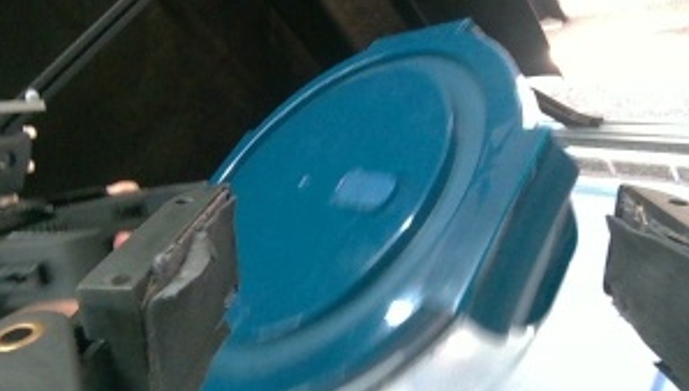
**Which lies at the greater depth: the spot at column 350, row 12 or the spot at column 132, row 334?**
the spot at column 350, row 12

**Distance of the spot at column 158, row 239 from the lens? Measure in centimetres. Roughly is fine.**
8cm

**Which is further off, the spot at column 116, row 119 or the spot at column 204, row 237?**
the spot at column 116, row 119

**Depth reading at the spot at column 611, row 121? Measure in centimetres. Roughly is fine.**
130cm

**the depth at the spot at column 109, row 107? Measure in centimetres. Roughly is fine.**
110cm

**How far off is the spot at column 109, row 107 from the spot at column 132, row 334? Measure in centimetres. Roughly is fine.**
115cm

